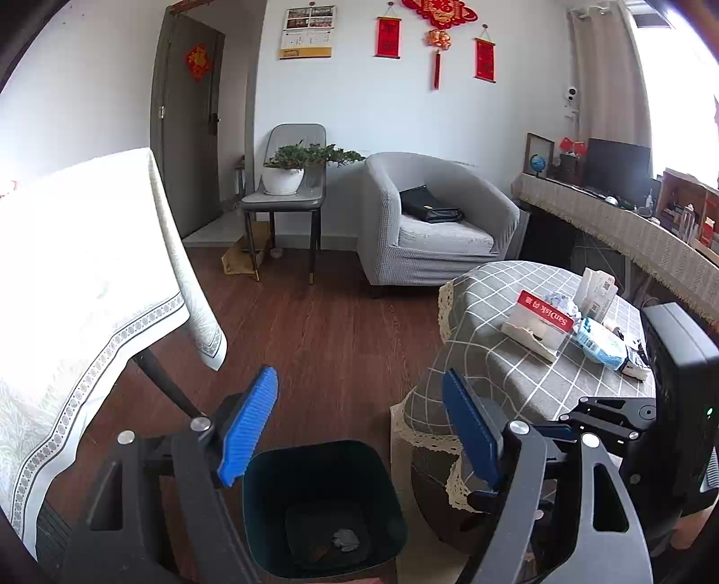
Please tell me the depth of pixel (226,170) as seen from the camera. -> 234.2 cm
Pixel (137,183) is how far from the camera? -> 27.0 cm
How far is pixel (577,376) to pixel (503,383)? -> 10.0 cm
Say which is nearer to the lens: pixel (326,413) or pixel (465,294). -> Pixel (465,294)
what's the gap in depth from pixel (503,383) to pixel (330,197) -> 136.8 cm
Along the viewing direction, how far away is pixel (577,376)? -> 22.2 cm
